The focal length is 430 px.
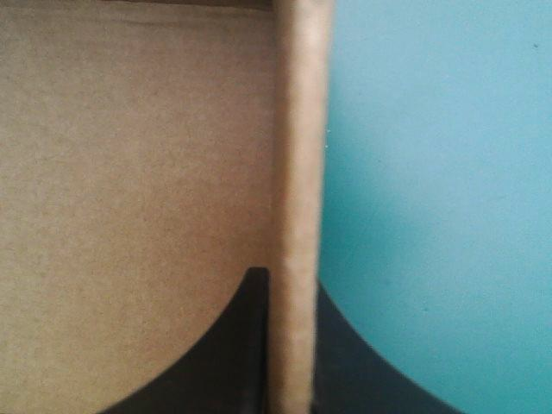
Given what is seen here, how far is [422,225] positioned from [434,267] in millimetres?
20

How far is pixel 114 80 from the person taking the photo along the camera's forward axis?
0.158 m

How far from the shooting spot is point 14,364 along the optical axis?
17.4 centimetres

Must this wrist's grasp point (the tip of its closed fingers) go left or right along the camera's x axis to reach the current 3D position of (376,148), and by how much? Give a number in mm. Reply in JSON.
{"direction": "right", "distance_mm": 45}

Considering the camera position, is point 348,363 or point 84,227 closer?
point 348,363

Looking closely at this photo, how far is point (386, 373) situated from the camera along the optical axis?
0.071 meters

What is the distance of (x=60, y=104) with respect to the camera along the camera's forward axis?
0.160 m

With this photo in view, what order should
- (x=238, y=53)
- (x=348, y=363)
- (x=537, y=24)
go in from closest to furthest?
(x=348, y=363) → (x=238, y=53) → (x=537, y=24)

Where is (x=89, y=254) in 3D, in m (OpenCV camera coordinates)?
(-0.072, 0.026, 0.167)

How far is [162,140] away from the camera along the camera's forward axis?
160mm

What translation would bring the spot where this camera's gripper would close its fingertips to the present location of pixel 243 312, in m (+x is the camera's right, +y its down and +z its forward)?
(-0.008, -0.005, -0.030)

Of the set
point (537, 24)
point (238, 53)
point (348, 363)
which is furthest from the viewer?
point (537, 24)

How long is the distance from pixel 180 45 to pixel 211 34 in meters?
0.012

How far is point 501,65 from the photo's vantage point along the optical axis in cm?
18.7

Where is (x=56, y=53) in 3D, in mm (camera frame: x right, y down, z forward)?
(-80, -49, 158)

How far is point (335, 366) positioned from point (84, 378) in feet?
0.463

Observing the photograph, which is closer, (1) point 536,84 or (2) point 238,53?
(2) point 238,53

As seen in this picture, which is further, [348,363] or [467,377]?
[467,377]

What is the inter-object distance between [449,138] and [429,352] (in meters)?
0.099

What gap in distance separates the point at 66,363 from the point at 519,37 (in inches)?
9.17

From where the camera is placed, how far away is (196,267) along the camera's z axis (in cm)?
16.6

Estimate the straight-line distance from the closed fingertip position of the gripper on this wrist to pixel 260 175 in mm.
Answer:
53

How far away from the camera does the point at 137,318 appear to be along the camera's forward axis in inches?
6.67

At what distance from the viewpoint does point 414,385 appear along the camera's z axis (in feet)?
0.223

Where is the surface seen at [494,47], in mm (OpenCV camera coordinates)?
(95, -61, 187)

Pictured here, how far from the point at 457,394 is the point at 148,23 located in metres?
0.208

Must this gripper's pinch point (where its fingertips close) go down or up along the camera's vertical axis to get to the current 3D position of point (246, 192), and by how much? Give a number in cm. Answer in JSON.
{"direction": "up", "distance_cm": 3.0}
